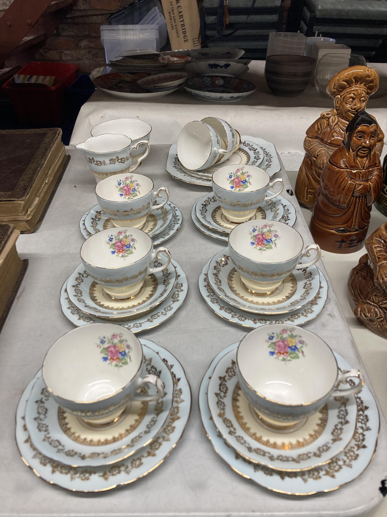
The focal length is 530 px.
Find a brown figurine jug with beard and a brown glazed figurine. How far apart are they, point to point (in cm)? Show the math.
Brown figurine jug with beard: at (348, 188), depth ≈ 73.8 cm
Brown glazed figurine: at (334, 127), depth ≈ 83.1 cm
Gap across the image ≈ 10.9 cm
Depth gap = 83.1 - 73.8 = 9.3 cm
Straight-line distance = √(gap across the image² + depth gap²) = √(10.9² + 9.3²) = 14.3 cm
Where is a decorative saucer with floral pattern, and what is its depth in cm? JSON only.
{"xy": [305, 478], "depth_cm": 47.5}
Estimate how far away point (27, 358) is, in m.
0.586
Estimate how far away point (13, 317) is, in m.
0.632
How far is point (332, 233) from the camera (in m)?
0.790
